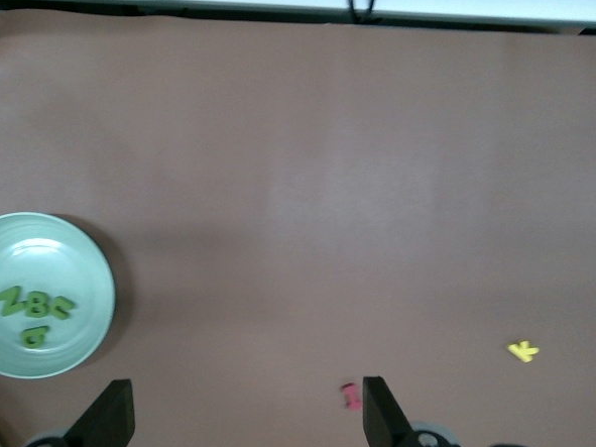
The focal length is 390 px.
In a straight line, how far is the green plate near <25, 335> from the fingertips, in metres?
Around 0.432 metres.

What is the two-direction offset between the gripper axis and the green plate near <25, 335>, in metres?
Left 0.292 metres and down 0.092 metres.

